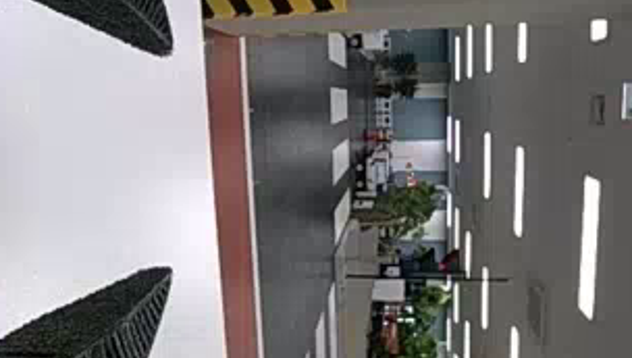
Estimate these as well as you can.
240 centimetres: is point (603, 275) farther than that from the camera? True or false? True
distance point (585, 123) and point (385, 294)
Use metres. Roughly 9.084 metres
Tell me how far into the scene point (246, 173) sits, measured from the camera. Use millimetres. Roughly 3129 millimetres
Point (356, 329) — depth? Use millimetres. Roughly 8743 millimetres
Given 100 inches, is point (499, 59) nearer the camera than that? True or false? False
